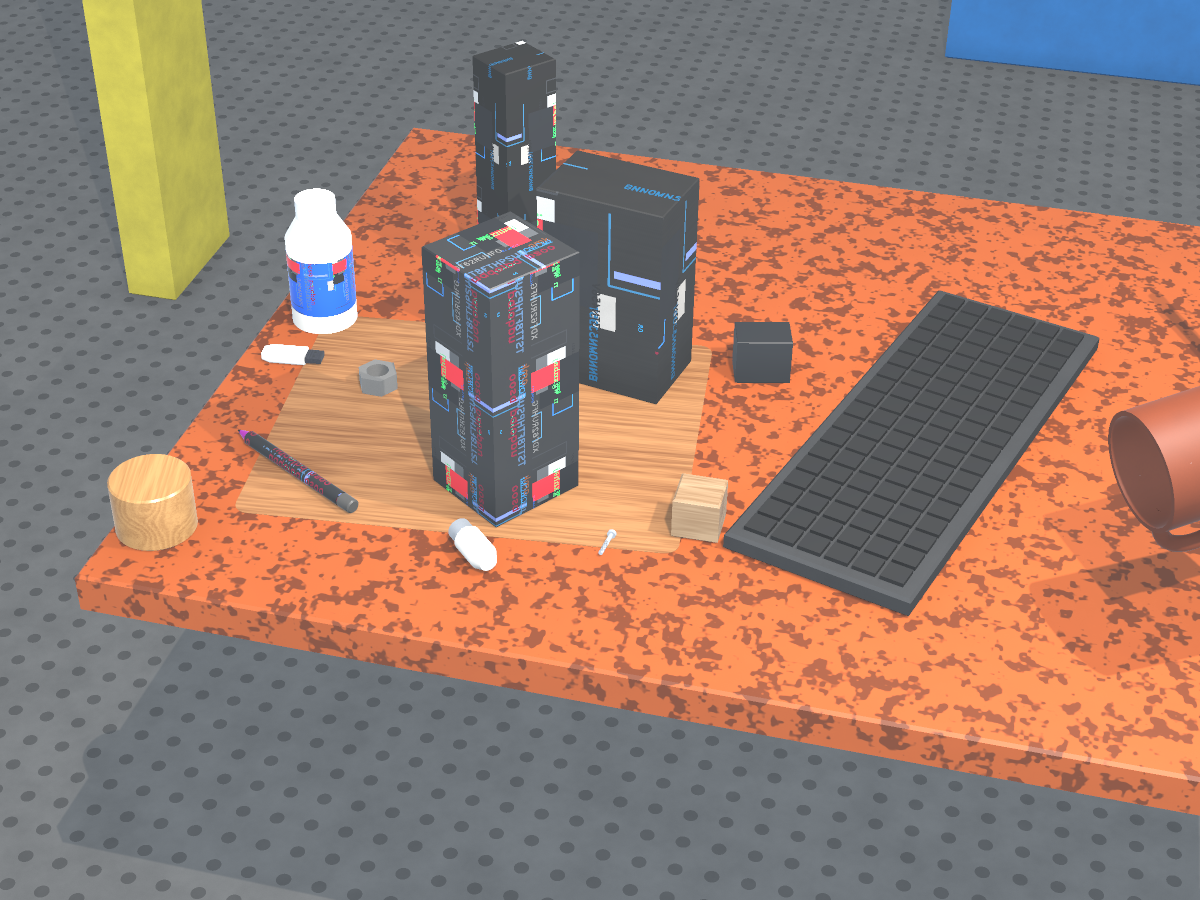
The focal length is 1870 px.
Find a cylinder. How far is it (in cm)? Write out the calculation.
Pixel: (152, 502)
Edge pixels: (145, 455), (159, 549)
Size in pixels = √((159 - 145)² + (549 - 455)²) = 95 px
Real size ≈ 6.3 cm
Distance = focal length · real size / size in pixels = 1870 · 6.3 / 95 = 124.0 cm
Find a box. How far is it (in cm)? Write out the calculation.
Pixel: (627, 268)
Edge pixels: (608, 390), (619, 160)
Size in pixels = √((619 - 608)² + (390 - 160)²) = 230 px
Real size ≈ 16.5 cm
Distance = focal length · real size / size in pixels = 1870 · 16.5 / 230 = 134.2 cm
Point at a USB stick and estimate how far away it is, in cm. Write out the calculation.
Pixel: (291, 354)
Edge pixels: (262, 352), (323, 357)
Size in pixels = √((323 - 262)² + (357 - 352)²) = 61 px
Real size ≈ 4.5 cm
Distance = focal length · real size / size in pixels = 1870 · 4.5 / 61 = 138.0 cm
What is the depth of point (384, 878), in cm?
188.8
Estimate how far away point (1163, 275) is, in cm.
150.0
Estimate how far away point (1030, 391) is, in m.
1.335
